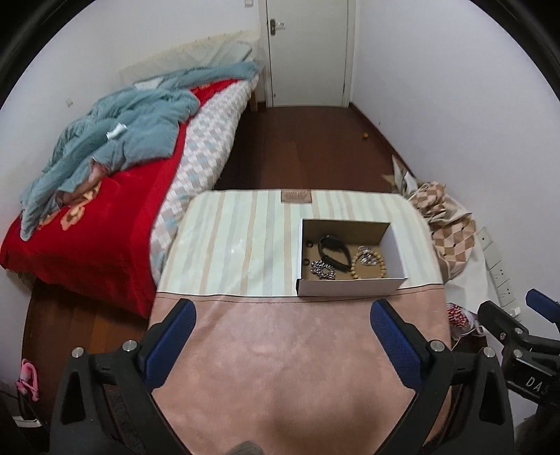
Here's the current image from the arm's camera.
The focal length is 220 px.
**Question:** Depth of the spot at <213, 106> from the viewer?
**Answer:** 901 millimeters

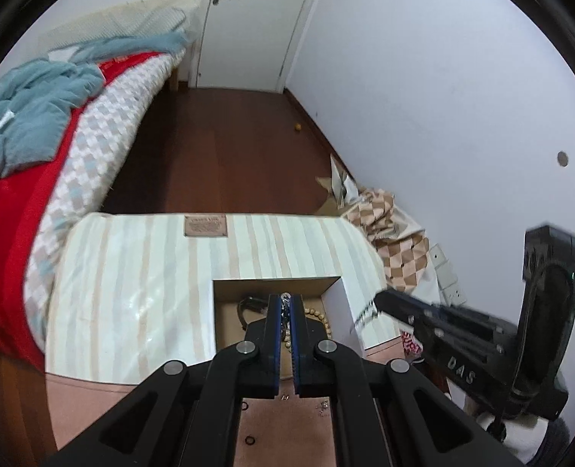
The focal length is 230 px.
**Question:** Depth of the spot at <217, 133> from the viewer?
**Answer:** 1356 millimeters

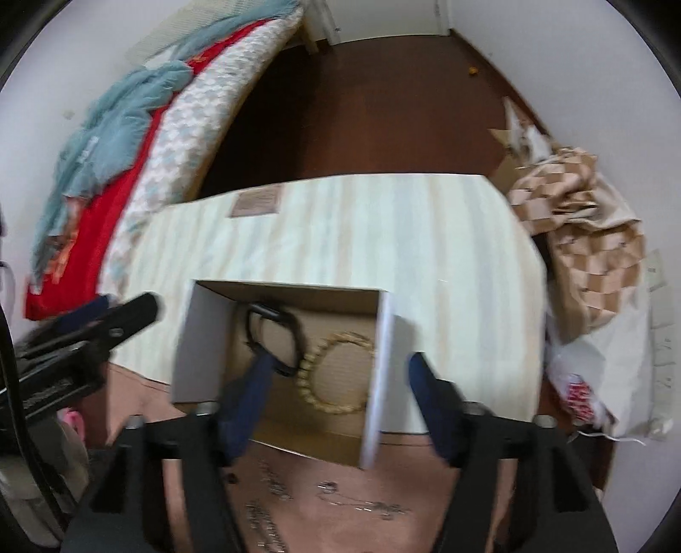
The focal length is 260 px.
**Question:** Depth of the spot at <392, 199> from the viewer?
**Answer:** 270 millimeters

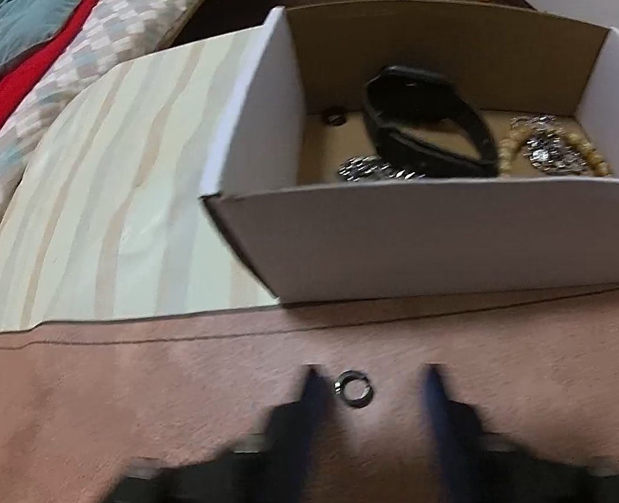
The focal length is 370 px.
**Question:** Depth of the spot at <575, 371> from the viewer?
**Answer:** 109 millimeters

